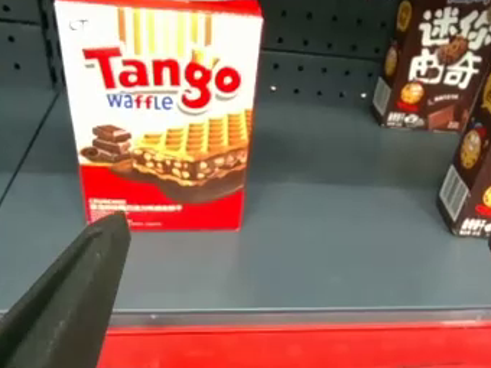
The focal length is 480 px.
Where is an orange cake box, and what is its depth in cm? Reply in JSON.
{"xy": [158, 41], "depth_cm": 23.2}
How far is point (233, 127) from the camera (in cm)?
27.2
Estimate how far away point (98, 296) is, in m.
0.103
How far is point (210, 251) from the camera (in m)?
0.303
